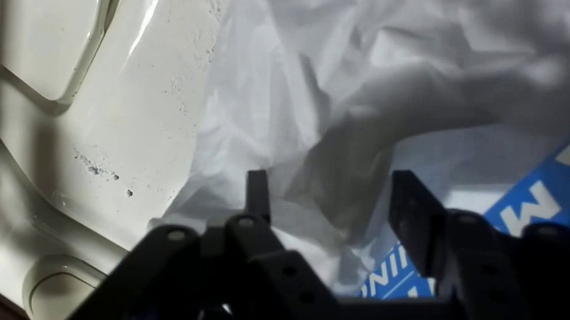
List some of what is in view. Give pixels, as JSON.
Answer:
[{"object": "crumpled white sheet", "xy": [407, 30]}]

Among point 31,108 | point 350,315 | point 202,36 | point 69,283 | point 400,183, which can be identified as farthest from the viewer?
point 69,283

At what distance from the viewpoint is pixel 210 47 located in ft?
1.06

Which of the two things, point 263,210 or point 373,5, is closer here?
point 263,210

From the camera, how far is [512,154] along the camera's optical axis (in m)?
0.16

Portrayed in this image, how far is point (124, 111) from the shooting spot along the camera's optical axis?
0.35 metres

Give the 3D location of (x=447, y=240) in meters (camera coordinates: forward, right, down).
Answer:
(0.126, 0.043, 0.021)

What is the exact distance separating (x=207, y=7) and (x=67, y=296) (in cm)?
32.8

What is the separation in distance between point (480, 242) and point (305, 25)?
4.18 inches

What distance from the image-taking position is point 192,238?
116 millimetres

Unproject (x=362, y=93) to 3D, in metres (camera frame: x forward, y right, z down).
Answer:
(0.173, 0.029, -0.025)

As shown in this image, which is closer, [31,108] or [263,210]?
[263,210]

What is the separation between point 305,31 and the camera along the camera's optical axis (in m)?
0.18

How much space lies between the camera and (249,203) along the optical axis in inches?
5.55

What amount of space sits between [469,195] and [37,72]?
0.36 meters

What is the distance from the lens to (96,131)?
0.37 metres

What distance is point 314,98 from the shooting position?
0.588ft

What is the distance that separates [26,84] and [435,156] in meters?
0.37
